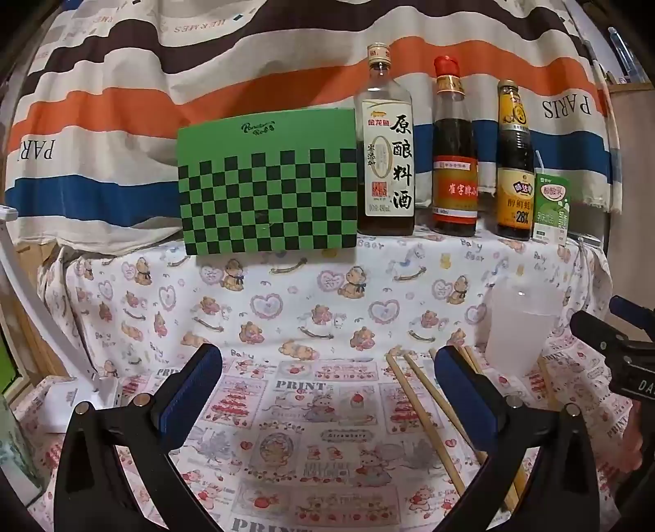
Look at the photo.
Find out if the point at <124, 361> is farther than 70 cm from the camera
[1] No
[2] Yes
1
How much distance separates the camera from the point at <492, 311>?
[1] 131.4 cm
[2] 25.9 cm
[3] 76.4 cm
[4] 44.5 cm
2
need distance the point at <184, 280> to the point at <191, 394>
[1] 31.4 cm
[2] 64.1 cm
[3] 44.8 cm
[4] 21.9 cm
4
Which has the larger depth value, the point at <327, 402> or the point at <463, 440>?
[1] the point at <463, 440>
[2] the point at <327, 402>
2
